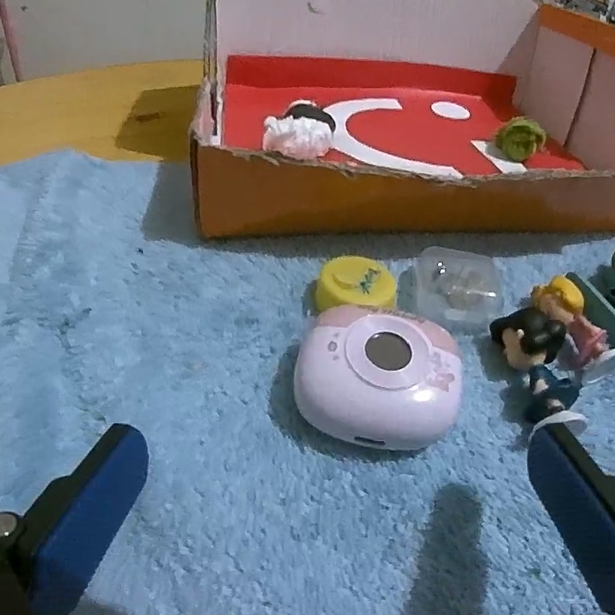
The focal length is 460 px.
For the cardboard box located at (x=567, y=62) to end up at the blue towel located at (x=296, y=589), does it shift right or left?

Left.

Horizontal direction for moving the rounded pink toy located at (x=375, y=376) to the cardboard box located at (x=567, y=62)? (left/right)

Right.

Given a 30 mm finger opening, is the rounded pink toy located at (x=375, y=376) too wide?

Yes.

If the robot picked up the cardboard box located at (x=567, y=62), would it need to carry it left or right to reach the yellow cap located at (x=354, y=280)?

Left.

